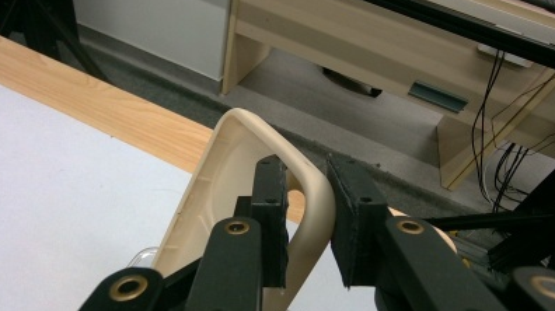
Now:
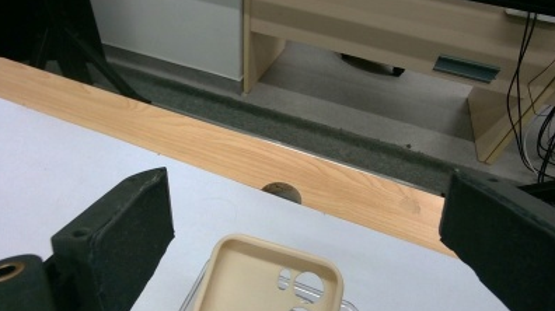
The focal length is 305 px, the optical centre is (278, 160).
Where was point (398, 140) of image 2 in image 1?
[369, 159]
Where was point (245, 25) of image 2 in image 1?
[231, 26]
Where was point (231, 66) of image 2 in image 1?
[212, 65]
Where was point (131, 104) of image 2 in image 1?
[90, 82]
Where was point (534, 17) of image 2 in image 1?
[502, 57]
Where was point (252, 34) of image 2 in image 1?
[237, 36]
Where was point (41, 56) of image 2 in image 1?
[5, 25]
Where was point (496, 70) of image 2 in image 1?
[465, 102]
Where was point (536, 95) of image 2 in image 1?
[497, 130]
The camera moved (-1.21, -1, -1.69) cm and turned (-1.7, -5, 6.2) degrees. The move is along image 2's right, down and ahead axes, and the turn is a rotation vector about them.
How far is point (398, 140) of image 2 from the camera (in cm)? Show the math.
In image 1: (369, 159)
Lens distortion: small
Corrected for the turn = (369, 159) rotated by (1.7, 5, -6.2) degrees = (398, 138)
Parallax in y = 138 - 140 = -2 px, too small to triangulate
Depth by eye ≈ 142.9 cm
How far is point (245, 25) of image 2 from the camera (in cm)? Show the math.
In image 1: (231, 26)
Lens distortion: small
Corrected for the turn = (231, 26) rotated by (1.7, 5, -6.2) degrees = (243, 21)
Parallax in y = 21 - 25 = -4 px, too small to triangulate
Depth by eye ≈ 132.0 cm
